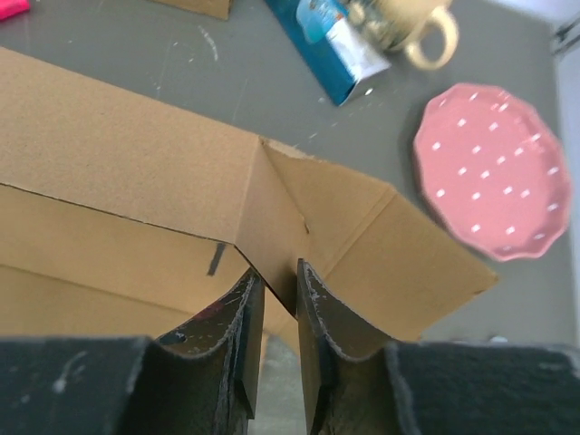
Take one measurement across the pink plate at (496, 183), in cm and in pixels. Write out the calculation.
Actual span: about 19.2 cm
Edges: (436, 97), (549, 246)
Span in pixels = sqrt((549 - 436)^2 + (246 - 97)^2) = 187 px
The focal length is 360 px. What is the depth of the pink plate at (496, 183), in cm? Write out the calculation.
Distance from the camera = focal length * actual span / span in pixels = 360 * 19.2 / 187 = 37.0 cm
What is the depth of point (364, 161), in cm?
35.3
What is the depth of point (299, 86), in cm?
35.4
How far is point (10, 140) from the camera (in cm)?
11.1
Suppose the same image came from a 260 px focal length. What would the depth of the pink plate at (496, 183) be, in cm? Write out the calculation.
Distance from the camera = focal length * actual span / span in pixels = 260 * 19.2 / 187 = 26.7 cm
